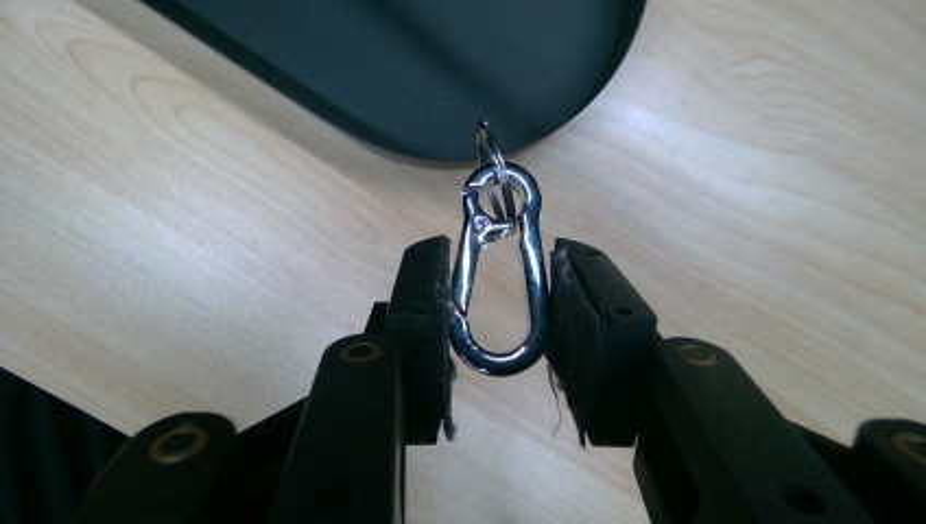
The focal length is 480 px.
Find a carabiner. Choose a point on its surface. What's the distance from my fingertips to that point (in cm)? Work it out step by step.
Where the fingertips would meet: pixel (499, 289), depth ~ 11.2 cm
Carabiner: pixel (488, 228), depth ~ 8.4 cm
Forward = object depth - fingertip depth = 8.4 - 11.2 = -2.8 cm
Right of the fingertips ~ -0.4 cm
Down from the fingertips ~ -1.2 cm
Straight-line distance = sqrt(forward**2 + right**2 + down**2) = sqrt((-2.8)**2 + (-0.4)**2 + (-1.2)**2) = 3.1 cm
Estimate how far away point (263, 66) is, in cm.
20.3
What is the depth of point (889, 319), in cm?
22.3
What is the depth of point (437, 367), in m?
0.077
